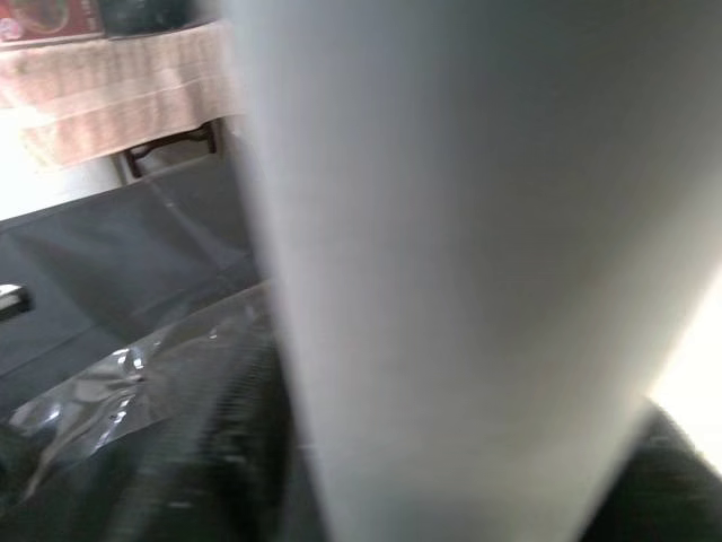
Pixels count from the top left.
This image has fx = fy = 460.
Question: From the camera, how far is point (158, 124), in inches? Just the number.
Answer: 34.0

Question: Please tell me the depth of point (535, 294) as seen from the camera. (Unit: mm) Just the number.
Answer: 51

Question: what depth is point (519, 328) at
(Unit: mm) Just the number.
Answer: 54

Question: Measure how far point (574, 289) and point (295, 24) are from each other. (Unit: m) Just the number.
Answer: 0.041

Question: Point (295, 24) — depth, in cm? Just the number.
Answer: 4.5

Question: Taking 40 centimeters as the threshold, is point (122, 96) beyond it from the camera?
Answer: Yes

